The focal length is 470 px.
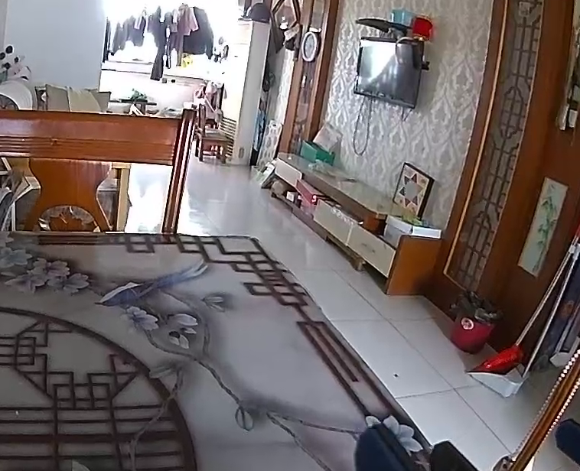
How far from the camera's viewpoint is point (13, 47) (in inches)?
116.44

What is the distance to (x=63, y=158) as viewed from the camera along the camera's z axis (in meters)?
0.71

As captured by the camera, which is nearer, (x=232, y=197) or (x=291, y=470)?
(x=291, y=470)

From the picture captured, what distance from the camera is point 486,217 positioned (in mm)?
2523

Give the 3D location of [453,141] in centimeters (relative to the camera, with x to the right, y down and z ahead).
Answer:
(105.2, -59.9, 283.0)

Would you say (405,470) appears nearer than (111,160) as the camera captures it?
Yes

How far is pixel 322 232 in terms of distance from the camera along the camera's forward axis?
348.0 cm

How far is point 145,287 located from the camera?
58.4cm

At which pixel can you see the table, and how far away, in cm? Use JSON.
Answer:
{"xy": [247, 353], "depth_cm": 50.0}

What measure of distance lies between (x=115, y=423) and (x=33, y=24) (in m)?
3.65

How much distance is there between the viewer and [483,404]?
1891mm

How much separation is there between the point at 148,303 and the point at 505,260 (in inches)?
91.08

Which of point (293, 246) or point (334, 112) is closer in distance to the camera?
point (293, 246)

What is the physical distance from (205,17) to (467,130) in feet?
11.55

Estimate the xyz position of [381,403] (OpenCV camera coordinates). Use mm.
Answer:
(103, 171, 471)

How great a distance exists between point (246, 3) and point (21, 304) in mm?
5431

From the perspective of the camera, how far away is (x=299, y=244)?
3220 mm

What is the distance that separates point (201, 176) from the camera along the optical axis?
4.42 metres
